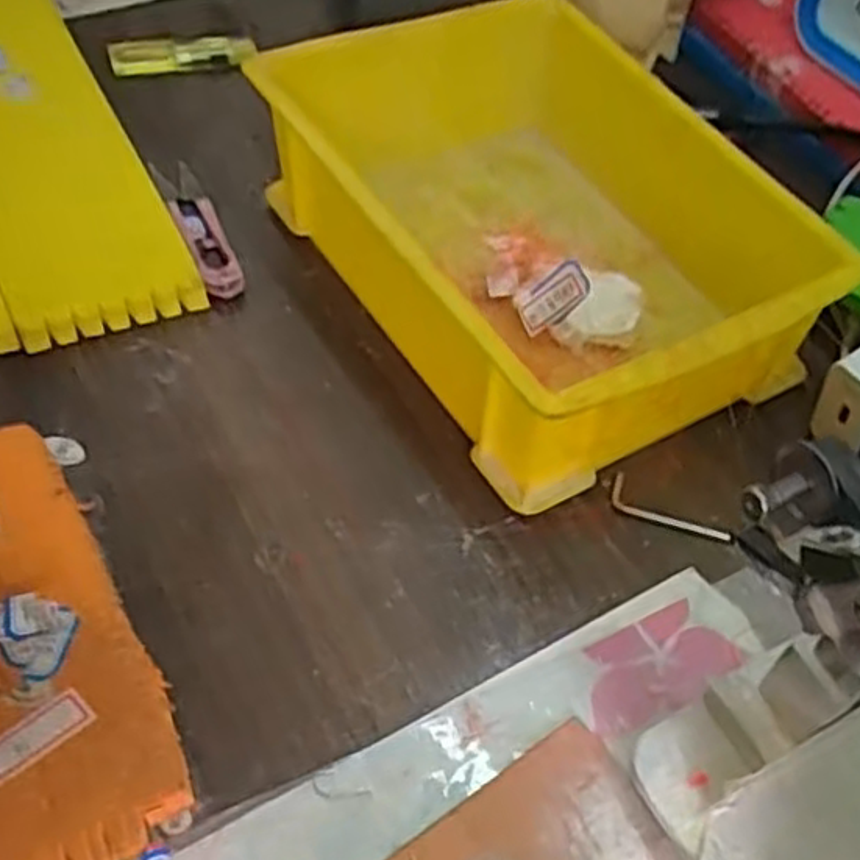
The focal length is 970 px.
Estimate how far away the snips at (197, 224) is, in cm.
47.2
